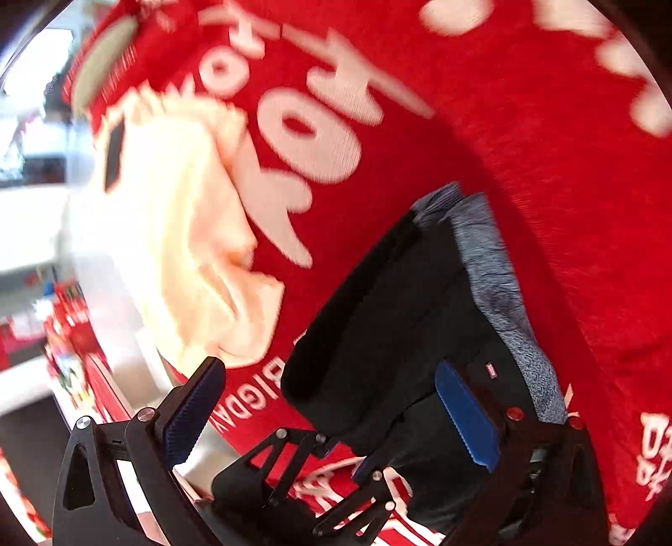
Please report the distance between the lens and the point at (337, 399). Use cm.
16.2 cm
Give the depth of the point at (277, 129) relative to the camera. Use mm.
233 mm
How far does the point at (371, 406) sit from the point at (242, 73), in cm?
37.6 cm
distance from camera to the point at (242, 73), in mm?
225 mm
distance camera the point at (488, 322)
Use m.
0.168 m
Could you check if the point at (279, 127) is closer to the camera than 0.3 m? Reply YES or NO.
YES
